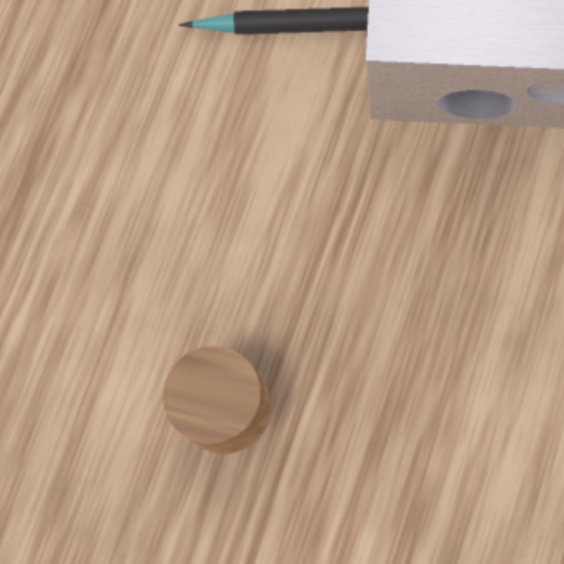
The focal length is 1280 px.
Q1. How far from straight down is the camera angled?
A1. 14°.

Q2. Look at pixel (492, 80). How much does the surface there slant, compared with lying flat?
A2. 90°.

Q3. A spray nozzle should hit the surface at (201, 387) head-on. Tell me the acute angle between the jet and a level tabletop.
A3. 90°.

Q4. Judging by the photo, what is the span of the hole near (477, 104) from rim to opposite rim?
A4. 0.035 m.

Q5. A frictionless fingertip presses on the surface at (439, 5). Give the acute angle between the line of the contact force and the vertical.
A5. 0°.

